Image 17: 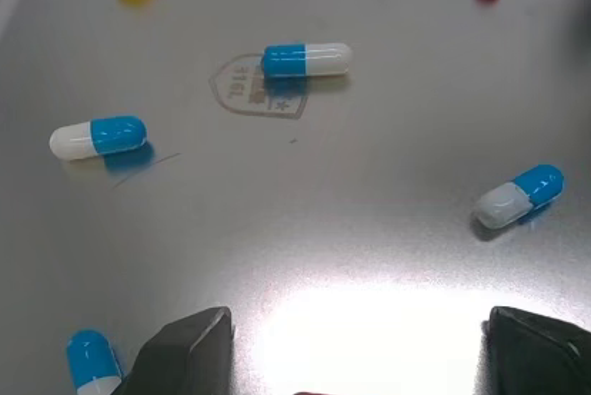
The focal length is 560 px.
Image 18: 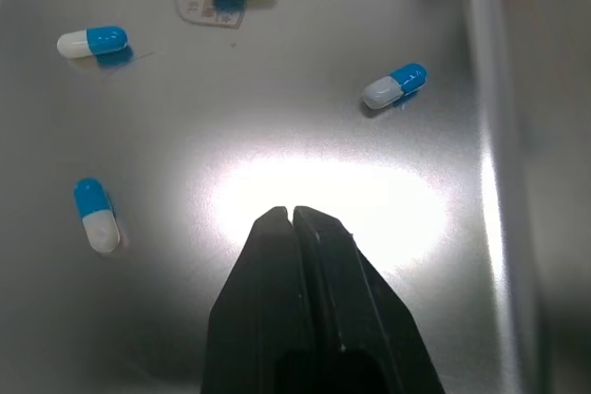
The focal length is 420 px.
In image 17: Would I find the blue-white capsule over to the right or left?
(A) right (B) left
A
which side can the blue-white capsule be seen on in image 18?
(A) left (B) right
A
